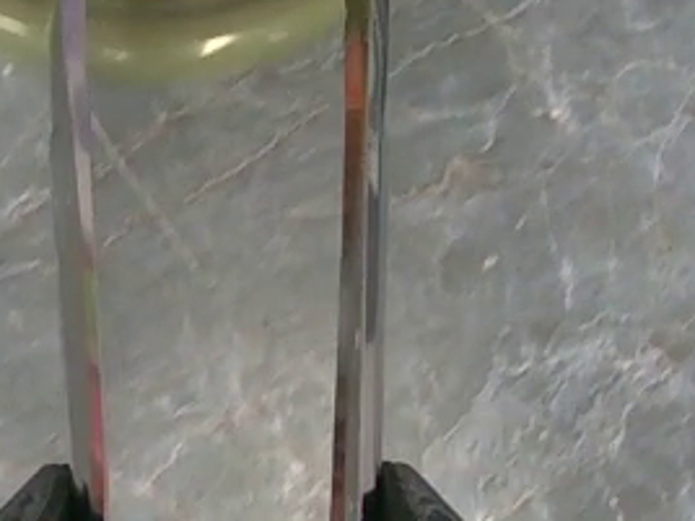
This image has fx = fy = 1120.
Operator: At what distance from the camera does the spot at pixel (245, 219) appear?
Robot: 25.0 cm
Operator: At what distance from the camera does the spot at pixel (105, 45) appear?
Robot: 22.9 cm
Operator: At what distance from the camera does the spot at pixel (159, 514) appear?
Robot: 24.5 cm
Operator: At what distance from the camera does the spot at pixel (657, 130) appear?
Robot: 27.9 cm
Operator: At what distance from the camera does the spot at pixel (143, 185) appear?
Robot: 24.4 cm
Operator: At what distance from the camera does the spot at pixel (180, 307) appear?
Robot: 24.6 cm
